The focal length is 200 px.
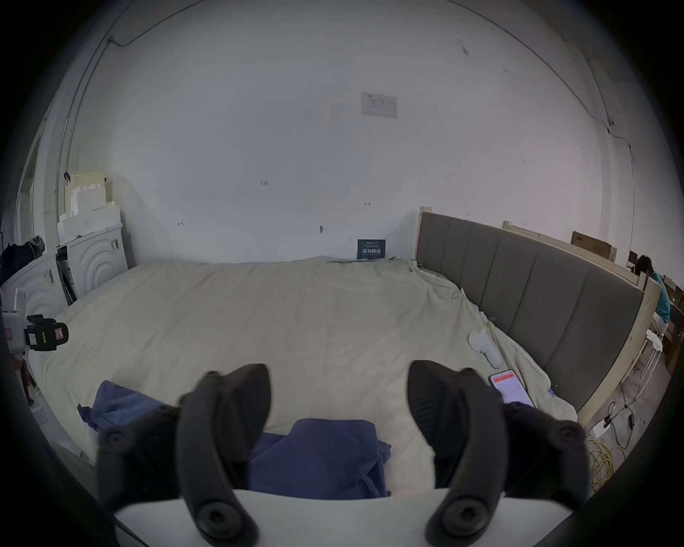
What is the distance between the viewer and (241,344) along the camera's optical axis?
0.469 m

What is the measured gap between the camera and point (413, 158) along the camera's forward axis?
1062mm

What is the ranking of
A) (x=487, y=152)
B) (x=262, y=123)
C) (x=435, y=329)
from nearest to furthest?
(x=435, y=329), (x=262, y=123), (x=487, y=152)

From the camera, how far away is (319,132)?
97.0 cm

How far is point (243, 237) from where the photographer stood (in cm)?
114.4

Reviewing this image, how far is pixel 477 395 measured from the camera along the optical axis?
0.058m

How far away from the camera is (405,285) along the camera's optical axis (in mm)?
802

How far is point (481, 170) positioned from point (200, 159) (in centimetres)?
188.5

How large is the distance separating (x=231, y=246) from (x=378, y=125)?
1.165 meters

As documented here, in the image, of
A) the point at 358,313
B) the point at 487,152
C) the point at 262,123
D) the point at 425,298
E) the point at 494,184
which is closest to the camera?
the point at 358,313

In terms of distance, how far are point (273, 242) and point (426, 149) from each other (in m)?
1.120

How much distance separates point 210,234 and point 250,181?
43.4 centimetres

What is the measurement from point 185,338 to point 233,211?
34.45 inches

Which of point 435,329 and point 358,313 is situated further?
point 358,313

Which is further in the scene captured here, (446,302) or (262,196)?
(262,196)

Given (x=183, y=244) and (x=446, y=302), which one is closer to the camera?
(x=446, y=302)

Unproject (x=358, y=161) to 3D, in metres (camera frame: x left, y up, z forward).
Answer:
(-0.093, 0.653, 1.053)

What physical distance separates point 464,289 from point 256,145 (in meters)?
1.289

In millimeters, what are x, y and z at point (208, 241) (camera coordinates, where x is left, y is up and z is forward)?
(876, 212, 1125)

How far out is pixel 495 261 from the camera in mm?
525

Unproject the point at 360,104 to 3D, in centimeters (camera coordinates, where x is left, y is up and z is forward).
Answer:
(-10.7, 99.9, 91.6)

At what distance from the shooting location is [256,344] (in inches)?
18.70

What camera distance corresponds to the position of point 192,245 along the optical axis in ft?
3.677
